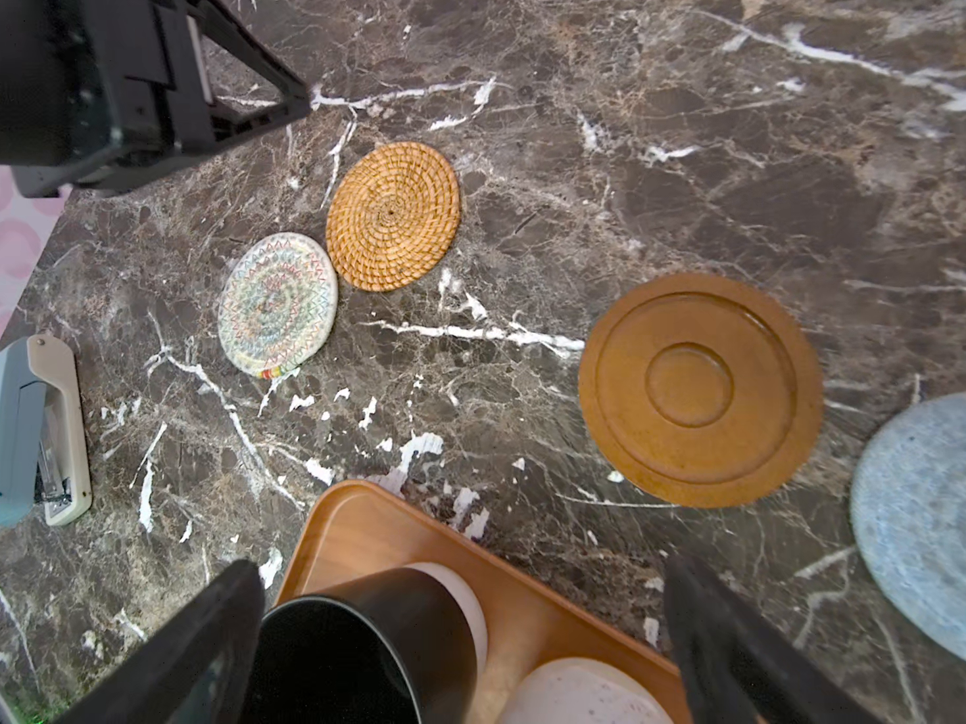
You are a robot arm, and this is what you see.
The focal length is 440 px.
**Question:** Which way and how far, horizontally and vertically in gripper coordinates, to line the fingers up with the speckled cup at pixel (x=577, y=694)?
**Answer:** right 46 mm, down 110 mm

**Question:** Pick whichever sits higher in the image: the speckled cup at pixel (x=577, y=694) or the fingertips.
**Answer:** the fingertips

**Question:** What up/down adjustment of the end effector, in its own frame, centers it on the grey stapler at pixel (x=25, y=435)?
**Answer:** down 135 mm

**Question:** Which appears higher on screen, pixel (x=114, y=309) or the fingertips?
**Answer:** pixel (x=114, y=309)

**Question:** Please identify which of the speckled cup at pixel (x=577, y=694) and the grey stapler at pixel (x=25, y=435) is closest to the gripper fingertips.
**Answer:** speckled cup

